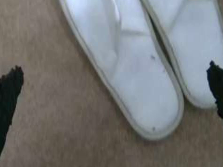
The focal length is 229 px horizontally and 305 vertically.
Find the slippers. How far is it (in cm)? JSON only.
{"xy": [117, 34], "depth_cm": 29.5}
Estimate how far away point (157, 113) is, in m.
0.322
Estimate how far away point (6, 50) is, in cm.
33.8
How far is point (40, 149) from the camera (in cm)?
34.8
